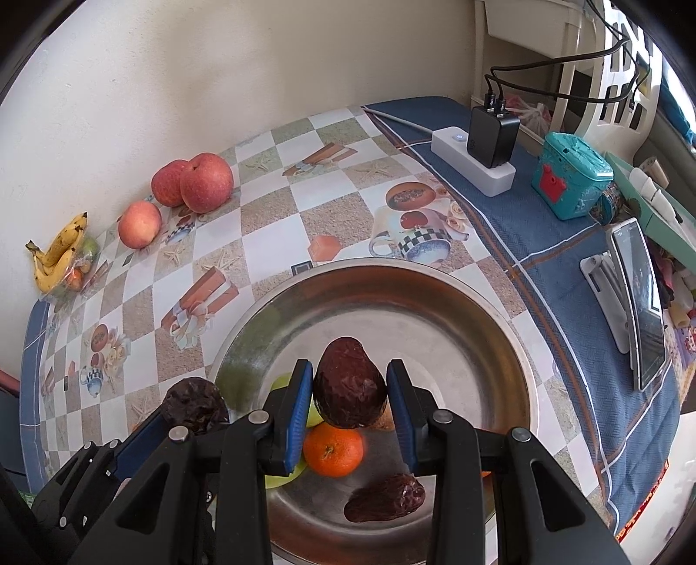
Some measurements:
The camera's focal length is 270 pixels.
Straight-line distance, the spot at (400, 414) to the bowl at (479, 330): 11.3 cm.
Looking through the camera, the spot at (385, 390) is about 11.1 cm away.
The bowl at (479, 330) is at a depth of 16.9 cm.
